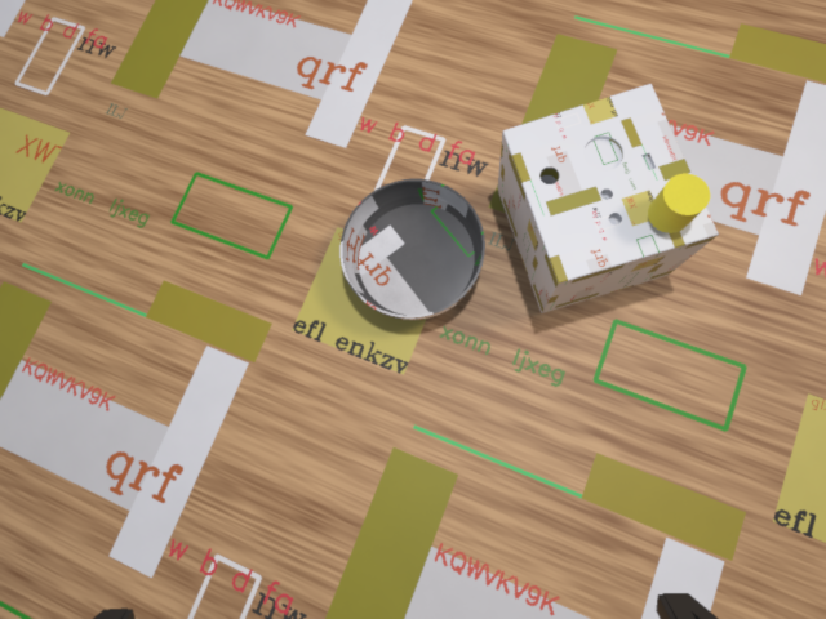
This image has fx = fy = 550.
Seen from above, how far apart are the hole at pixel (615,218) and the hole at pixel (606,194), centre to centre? 1.5 cm.
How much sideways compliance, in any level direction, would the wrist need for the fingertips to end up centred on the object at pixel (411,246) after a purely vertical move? 15.4 cm.
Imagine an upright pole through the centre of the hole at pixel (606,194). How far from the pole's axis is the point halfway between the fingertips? 18.7 cm.
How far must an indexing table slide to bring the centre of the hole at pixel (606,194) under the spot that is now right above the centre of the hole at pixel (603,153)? 2.4 cm.
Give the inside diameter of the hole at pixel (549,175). 1.1 cm.
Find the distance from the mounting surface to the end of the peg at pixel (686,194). 2.5 cm.
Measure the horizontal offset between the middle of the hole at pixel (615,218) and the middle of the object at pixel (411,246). 11.6 cm.
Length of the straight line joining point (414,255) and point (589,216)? 12.7 cm.
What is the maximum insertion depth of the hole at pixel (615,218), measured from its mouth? 0.6 cm.
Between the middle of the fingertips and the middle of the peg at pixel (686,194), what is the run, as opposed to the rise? 19.4 cm.
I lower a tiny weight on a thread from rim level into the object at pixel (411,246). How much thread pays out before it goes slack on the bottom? 2.6 cm.
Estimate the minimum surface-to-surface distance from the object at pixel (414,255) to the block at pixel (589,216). 2.3 cm.
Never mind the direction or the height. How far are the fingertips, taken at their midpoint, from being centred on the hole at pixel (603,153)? 20.8 cm.
